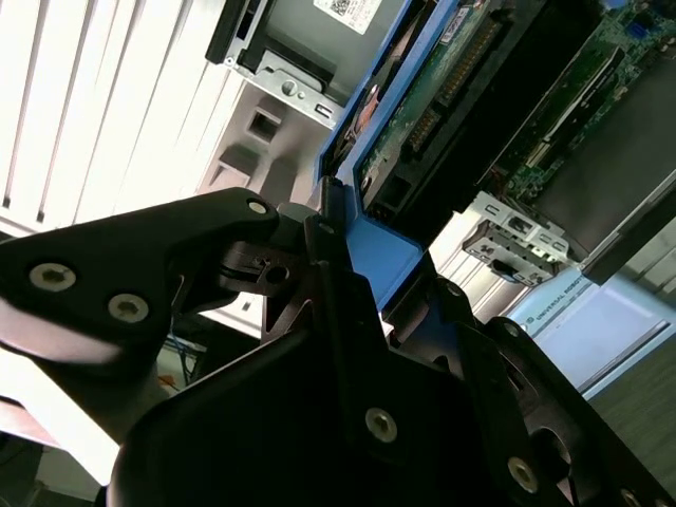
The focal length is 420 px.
What's the depth to pixel x=129, y=105?
[A] 44.8 centimeters
[B] 69.2 centimeters
[A] 44.8 centimeters
Tell me the distance between pixel x=172, y=146 and pixel x=562, y=466.
[A] 47.6 centimeters
[B] 93.5 centimeters
[C] 183.7 centimeters
[A] 47.6 centimeters
If you measured from the camera, how much farther would pixel x=134, y=183 be than pixel x=340, y=353?
[A] 22.1 centimeters
[B] 41.7 centimeters
[B] 41.7 centimeters
Looking at this photo, what's the depth of pixel x=242, y=63?
[A] 56.5 centimeters
[B] 27.2 centimeters
[B] 27.2 centimeters
Say which is more distant from the camera: pixel x=562, y=466 or pixel x=172, y=146.
[A] pixel x=562, y=466
[B] pixel x=172, y=146
[B] pixel x=172, y=146
the depth at pixel x=369, y=271?
[A] 13.4 centimeters
[B] 6.6 centimeters
[A] 13.4 centimeters
Between pixel x=340, y=353 and pixel x=129, y=105, what's the distance?
[A] 141.0 centimeters
[B] 244.5 centimeters
[C] 46.9 centimeters
[D] 81.3 centimeters
[C] 46.9 centimeters
